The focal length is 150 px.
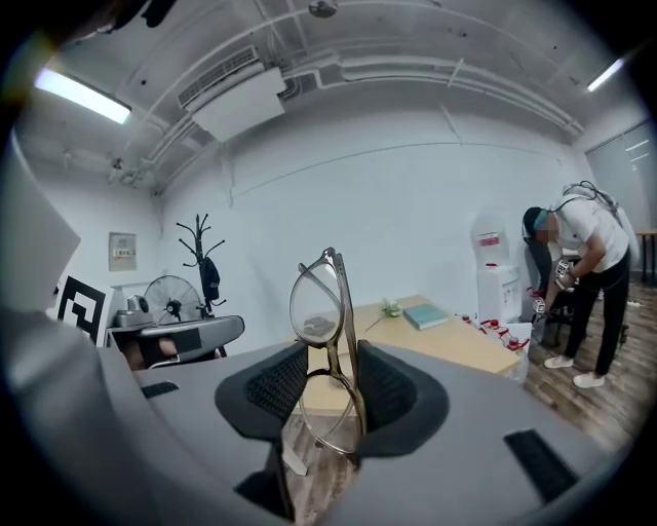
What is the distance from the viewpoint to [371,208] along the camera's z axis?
1.437m

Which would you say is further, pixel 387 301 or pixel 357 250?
pixel 357 250

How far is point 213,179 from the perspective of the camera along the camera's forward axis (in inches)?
70.72

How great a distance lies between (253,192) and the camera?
5.474ft

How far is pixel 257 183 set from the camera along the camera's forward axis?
1659 millimetres

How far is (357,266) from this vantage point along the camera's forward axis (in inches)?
57.77

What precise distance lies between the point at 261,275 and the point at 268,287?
0.503 feet

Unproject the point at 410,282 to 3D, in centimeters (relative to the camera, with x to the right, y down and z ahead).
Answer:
(74.3, 16.1, 138.2)

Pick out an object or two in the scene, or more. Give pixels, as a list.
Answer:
- glasses [326,308]

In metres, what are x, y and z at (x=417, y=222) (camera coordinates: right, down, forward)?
(0.822, -0.409, 1.361)

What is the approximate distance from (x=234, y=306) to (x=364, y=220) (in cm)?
182.3

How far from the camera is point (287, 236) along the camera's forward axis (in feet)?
5.210

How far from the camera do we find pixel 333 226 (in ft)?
4.935

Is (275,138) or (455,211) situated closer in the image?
(455,211)

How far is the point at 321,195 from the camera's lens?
152.1cm

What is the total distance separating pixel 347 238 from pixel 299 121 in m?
1.708

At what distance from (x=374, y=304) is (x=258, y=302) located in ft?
4.152

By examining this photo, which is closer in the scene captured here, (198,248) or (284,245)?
(198,248)
